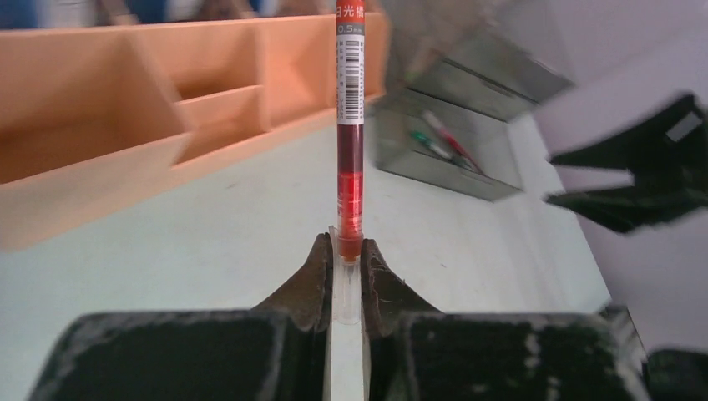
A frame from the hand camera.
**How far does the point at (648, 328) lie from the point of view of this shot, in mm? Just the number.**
702

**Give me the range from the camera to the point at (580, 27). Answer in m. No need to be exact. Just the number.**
0.76

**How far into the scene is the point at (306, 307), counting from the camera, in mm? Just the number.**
78

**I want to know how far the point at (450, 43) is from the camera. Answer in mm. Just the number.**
329

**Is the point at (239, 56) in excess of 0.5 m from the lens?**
No

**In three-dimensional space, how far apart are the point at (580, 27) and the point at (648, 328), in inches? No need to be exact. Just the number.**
25

